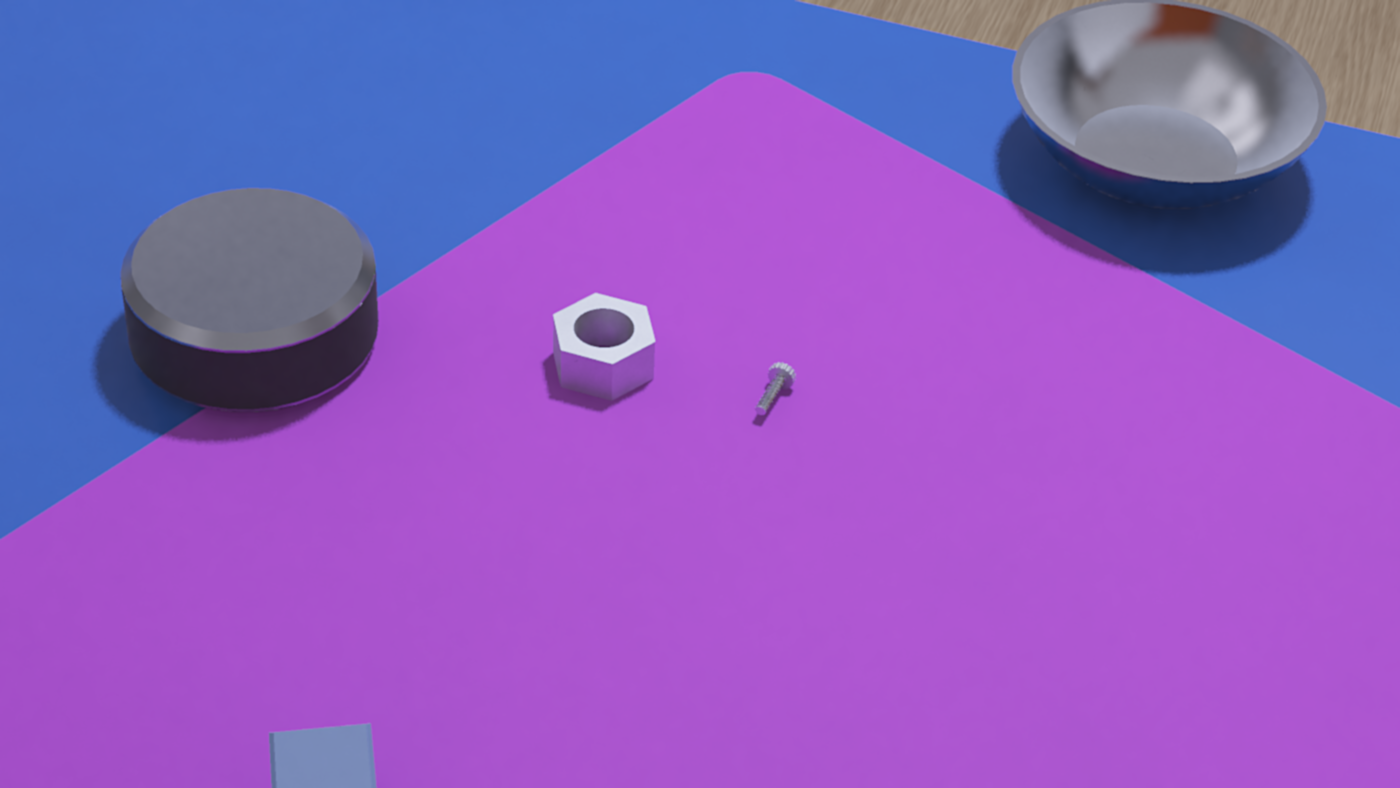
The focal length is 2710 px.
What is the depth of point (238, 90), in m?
1.041
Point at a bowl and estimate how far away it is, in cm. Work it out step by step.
Location: (1167, 101)
Edges: (1020, 104), (1326, 104)
Size in pixels = 1326 - 1020 = 306 px
Actual size ~ 11.5 cm
Depth = focal length * actual size / size in pixels = 2710 * 11.5 / 306 = 101.8 cm
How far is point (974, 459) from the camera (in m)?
0.903
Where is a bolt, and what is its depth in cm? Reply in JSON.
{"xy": [778, 382], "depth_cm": 91.8}
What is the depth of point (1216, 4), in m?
2.446
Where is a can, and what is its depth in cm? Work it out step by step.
Location: (250, 299)
Edges: (124, 309), (376, 291)
Size in pixels = sqrt((376 - 124)**2 + (309 - 291)**2) = 253 px
Actual size ~ 8.3 cm
Depth = focal length * actual size / size in pixels = 2710 * 8.3 / 253 = 88.9 cm
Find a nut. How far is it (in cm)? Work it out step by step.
Location: (603, 330)
Edges: (553, 347), (654, 347)
Size in pixels = 654 - 553 = 101 px
Actual size ~ 3.4 cm
Depth = focal length * actual size / size in pixels = 2710 * 3.4 / 101 = 91.2 cm
